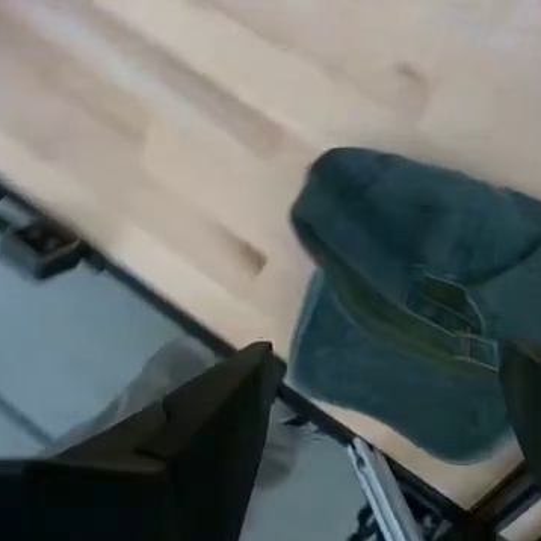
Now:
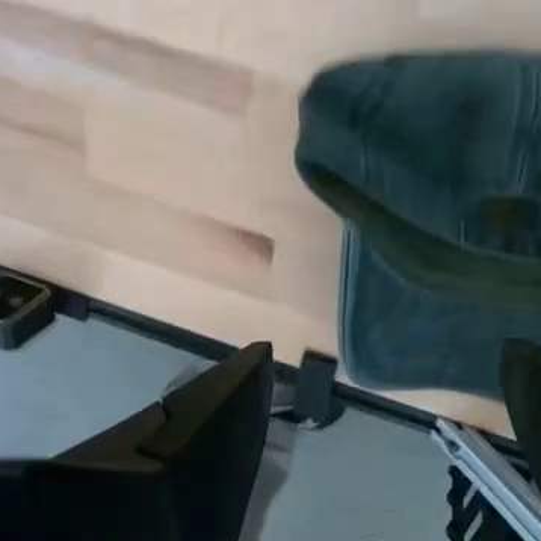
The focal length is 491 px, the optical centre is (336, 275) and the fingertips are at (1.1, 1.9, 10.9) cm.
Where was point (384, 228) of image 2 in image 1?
[346, 278]
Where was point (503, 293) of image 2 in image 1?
[427, 353]
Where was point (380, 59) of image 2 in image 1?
[377, 154]
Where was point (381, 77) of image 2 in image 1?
[371, 169]
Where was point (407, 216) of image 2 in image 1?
[364, 275]
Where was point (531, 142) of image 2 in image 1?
[466, 249]
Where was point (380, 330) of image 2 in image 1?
[324, 352]
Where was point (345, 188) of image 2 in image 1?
[319, 242]
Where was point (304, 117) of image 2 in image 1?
[307, 180]
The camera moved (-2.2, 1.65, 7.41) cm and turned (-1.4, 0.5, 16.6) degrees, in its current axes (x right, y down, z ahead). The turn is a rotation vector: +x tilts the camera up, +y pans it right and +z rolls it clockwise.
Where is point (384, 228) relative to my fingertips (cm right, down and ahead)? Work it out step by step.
Match in image 1: (346, 278)
Lens distortion: small
With the camera's turn undone = (346, 278) rotated by (1.4, -0.5, -16.6) degrees = (340, 264)
Disparity in x = 340 - 384 = -44 px
Pixels from centre = 340 - 336 = 4 px
Depth = (focal length * move right - pixels from centre * move ahead) / disparity = (491 * (-2.2) - 4 * 7.41) / (-44) = (-1080.2 - 29.64) / (-44) = -1109.84 / (-44) = 25.2 cm
Right of the camera = (x - centre x) * depth / focal length = (384 - 336) * 25.2 / 491 = 2.5 cm
Down from the camera = (y - centre y) * depth / focal length = (228 - 275) * 25.2 / 491 = -2.4 cm
Offset = (right, down, depth) - fingertips = (2.5, -2.4, 25.2) - (1.1, 1.9, 10.9) = (1.4, -4.3, 14.3) cm
If I closed now, would that point be between the fingertips? no
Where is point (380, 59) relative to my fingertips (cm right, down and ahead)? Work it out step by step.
Match in image 1: (377, 154)
Lens distortion: small
With the camera's turn undone = (377, 154) rotated by (1.4, -0.5, -16.6) degrees = (335, 135)
Disparity in y = 135 - 59 = 76 px
Pixels from centre = 135 - 275 = -140 px
Depth = (focal length * move down - pixels from centre * move ahead) / disparity = (491 * 1.65 - (-140) * 7.41) / 76 = (810.15 - (-1037.4)) / 76 = 1847.55 / 76 = 24.3 cm
Right of the camera = (x - centre x) * depth / focal length = (380 - 336) * 24.3 / 491 = 2.2 cm
Down from the camera = (y - centre y) * depth / focal length = (59 - 275) * 24.3 / 491 = -10.7 cm
Offset = (right, down, depth) - fingertips = (2.2, -10.7, 24.3) - (1.1, 1.9, 10.9) = (1.1, -12.6, 13.4) cm
If I closed now, would that point be between the fingertips? no
